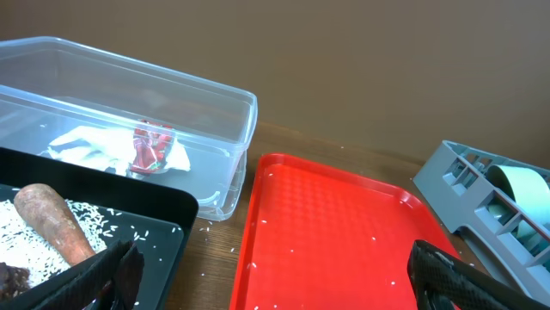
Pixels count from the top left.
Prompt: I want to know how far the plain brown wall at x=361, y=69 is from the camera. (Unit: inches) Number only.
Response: 22.5

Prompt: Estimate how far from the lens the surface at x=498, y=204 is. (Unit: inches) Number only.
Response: 15.9

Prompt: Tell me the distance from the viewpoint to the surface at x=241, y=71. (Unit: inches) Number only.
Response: 22.6

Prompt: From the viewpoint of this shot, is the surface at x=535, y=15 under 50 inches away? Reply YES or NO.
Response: YES

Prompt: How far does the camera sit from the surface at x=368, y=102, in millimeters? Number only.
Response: 607

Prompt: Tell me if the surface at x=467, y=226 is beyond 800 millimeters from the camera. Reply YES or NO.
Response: NO

